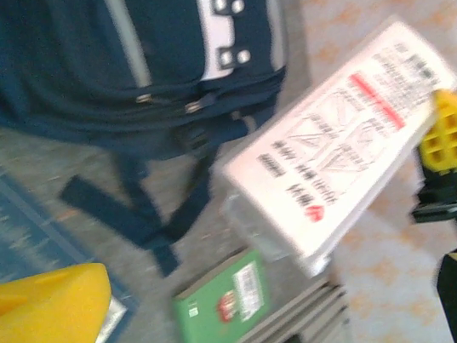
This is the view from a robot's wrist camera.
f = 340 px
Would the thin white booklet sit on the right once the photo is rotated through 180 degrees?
no
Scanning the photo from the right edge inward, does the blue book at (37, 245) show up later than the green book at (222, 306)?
yes
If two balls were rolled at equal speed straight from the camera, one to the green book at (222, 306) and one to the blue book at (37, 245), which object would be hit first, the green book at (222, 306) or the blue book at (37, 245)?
the blue book
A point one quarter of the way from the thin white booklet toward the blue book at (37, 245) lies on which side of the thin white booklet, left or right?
left
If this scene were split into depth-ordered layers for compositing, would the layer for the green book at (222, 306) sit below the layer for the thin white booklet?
yes
